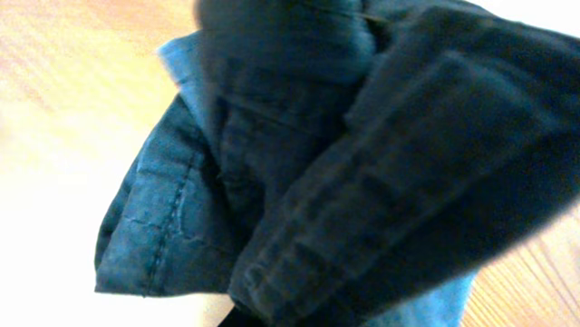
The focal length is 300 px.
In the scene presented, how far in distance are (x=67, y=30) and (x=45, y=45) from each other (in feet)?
0.05

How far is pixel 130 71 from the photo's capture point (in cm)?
19.8

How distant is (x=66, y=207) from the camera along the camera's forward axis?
0.18m

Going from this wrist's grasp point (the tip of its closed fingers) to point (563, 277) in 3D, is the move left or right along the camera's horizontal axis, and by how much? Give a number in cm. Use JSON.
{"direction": "right", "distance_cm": 29.1}

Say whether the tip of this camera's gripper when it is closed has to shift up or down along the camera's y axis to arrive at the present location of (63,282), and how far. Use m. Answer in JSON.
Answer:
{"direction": "down", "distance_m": 0.039}

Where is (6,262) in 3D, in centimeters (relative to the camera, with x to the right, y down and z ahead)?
(-16.7, 5.8, 17.0)

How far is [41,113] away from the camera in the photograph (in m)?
0.18

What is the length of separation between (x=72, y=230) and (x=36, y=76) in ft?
0.32

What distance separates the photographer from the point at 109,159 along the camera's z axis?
0.629 feet

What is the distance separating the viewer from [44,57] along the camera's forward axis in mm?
183

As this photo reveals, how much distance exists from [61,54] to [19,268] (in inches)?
5.22

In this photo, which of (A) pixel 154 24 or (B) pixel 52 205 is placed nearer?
(B) pixel 52 205

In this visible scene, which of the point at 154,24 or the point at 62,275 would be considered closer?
the point at 62,275

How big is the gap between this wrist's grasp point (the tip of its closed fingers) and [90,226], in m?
0.16

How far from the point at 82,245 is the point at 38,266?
2.5 cm

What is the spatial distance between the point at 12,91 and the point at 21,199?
0.07m

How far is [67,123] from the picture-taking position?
18.6 centimetres

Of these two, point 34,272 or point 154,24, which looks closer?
point 34,272

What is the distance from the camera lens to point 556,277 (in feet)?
1.02

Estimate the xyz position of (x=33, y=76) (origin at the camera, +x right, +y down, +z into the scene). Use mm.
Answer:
(-161, -54, 181)

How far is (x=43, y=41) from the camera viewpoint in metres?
0.18

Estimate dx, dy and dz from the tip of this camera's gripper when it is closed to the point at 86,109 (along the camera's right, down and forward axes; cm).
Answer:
(-13.3, -6.9, 9.4)

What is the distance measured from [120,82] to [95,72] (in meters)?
0.02

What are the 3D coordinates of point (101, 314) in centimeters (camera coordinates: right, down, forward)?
(-12.1, 9.5, 18.4)

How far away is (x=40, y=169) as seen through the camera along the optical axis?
18.0 cm
